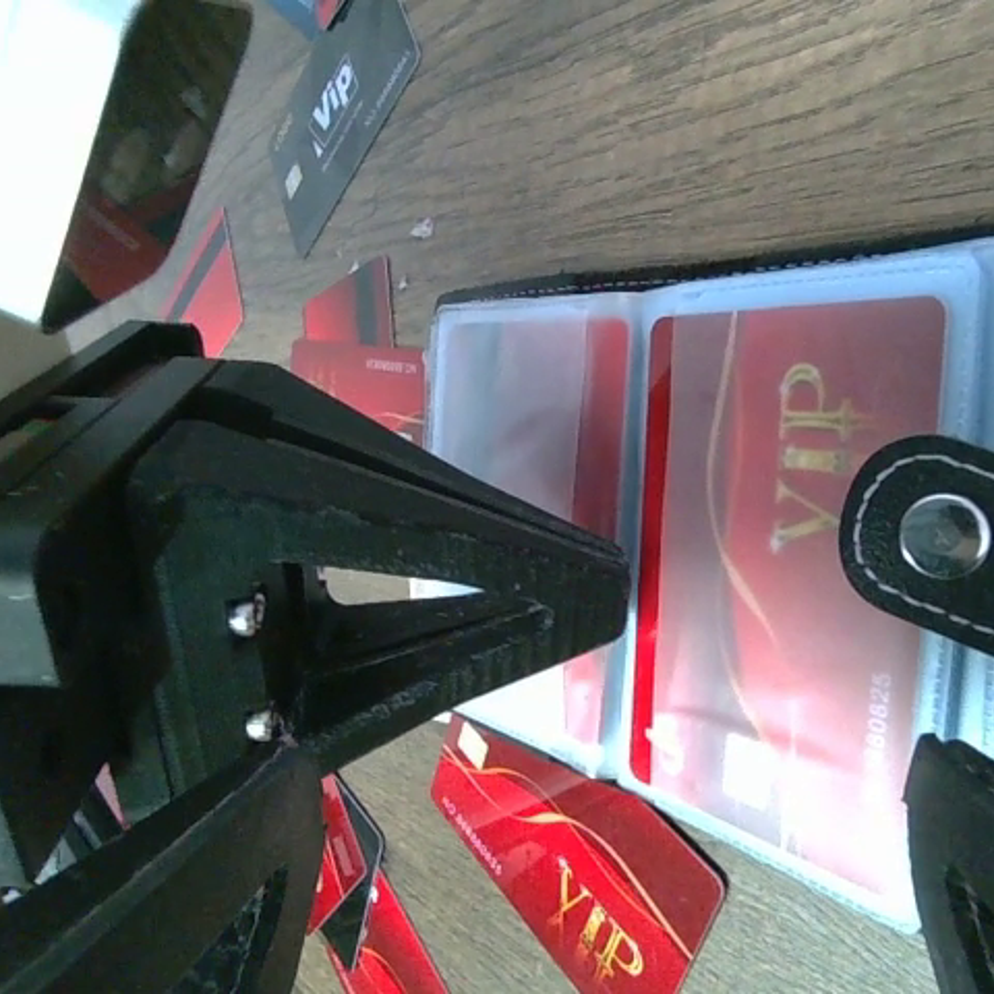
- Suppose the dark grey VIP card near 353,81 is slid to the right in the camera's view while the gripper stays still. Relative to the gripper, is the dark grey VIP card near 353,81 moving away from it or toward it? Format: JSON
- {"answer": "toward it"}
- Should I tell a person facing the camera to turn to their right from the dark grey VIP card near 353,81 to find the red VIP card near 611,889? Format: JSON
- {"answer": "no"}
